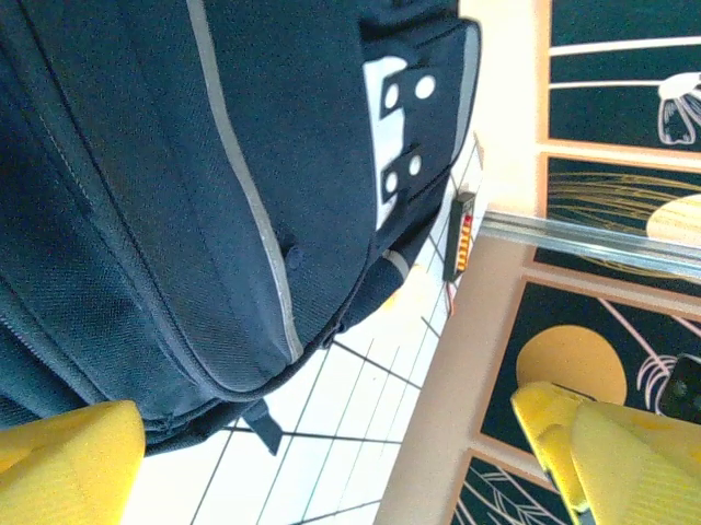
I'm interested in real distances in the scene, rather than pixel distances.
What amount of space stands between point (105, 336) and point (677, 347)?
882 millimetres

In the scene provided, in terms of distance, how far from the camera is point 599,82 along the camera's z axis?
513mm

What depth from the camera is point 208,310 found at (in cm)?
15.6

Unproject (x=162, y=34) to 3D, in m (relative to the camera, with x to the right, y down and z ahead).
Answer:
(-0.053, -0.066, 0.122)

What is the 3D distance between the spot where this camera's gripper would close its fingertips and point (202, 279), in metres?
0.084

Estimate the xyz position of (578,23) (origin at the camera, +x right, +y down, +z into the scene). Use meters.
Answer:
(0.245, -0.257, 0.455)

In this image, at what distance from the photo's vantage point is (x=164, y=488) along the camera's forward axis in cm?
29.7

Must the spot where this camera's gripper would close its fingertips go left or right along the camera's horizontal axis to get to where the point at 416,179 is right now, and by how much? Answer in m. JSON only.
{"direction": "right", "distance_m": 0.052}

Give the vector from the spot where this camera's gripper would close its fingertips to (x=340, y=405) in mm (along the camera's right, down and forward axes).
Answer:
(-11, 131, 416)

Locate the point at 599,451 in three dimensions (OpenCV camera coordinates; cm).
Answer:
(5.0, 3.7, 8.5)

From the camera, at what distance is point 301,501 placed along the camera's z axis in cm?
48.4

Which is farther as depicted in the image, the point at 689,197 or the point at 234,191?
the point at 689,197

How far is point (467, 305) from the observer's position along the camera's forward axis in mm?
871

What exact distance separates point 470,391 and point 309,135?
2.384 feet

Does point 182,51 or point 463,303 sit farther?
point 463,303

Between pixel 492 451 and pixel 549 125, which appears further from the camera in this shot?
pixel 492 451

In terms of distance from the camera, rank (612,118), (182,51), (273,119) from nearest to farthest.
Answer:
(182,51)
(273,119)
(612,118)

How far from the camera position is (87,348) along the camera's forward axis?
0.135 meters

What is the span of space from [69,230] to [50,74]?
0.136ft

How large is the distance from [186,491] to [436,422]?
0.582 meters

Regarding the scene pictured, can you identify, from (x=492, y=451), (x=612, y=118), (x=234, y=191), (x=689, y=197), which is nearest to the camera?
(x=234, y=191)

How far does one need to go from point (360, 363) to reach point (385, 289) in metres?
0.191

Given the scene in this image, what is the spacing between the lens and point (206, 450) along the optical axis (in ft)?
1.065

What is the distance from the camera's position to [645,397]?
2.375 feet

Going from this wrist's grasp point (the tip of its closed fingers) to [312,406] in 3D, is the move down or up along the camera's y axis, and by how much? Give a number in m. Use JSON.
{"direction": "down", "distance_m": 0.113}

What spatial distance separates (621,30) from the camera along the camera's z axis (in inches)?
17.48

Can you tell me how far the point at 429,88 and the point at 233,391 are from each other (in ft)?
0.779
